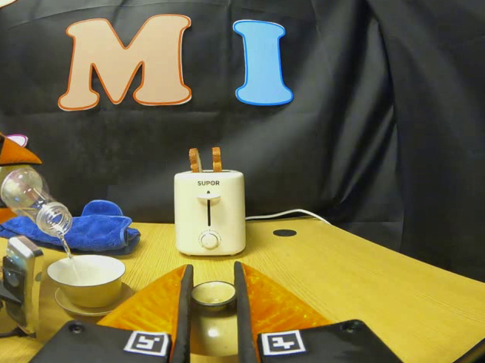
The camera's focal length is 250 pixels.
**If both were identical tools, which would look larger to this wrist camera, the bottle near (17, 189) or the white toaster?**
The bottle.

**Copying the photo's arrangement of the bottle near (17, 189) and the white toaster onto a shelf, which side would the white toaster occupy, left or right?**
Right.

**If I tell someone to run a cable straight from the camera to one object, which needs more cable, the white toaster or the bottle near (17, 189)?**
The white toaster.

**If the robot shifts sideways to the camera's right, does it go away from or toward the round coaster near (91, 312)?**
Away from.

